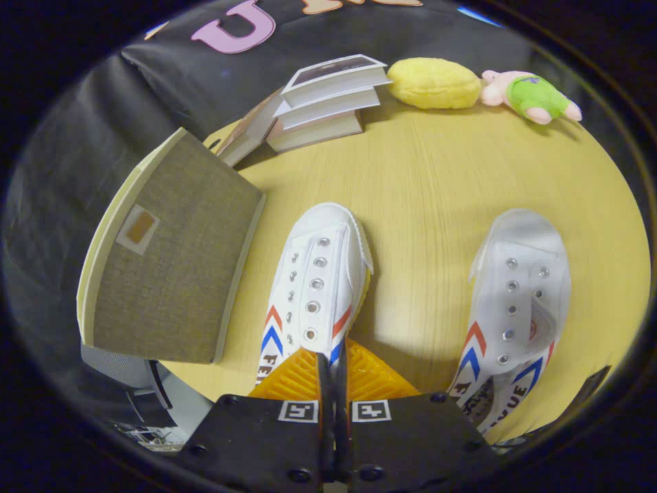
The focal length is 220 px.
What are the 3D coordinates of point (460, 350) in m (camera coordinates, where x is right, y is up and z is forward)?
(0.111, -0.099, 0.145)

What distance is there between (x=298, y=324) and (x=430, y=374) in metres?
0.126

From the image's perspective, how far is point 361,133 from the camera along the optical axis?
1.020ft

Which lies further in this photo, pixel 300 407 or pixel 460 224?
pixel 460 224

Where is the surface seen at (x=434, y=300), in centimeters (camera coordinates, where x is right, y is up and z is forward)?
(9.2, -5.4, 17.4)

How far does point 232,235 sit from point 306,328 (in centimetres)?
19.7

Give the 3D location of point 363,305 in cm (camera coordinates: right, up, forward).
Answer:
(3.3, -6.3, 20.1)

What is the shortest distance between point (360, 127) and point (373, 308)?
295mm

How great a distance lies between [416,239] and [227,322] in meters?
0.253

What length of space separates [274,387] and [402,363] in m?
0.126

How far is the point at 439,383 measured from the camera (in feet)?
0.456

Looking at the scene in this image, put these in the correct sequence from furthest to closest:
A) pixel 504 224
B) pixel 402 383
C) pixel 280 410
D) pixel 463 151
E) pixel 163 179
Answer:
pixel 463 151 → pixel 163 179 → pixel 504 224 → pixel 402 383 → pixel 280 410

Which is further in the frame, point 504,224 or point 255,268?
point 255,268

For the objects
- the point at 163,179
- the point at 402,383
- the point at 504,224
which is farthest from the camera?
the point at 163,179

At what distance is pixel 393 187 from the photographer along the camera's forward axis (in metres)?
0.242

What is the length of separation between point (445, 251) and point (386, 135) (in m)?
0.220

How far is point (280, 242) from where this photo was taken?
0.278 meters

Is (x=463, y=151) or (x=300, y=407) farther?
(x=463, y=151)

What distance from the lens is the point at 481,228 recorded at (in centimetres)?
18.0

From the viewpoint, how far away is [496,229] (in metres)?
0.139

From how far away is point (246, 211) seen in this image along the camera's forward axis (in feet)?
0.980

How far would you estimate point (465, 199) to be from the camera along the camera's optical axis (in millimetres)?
198

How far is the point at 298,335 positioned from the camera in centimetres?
13.2
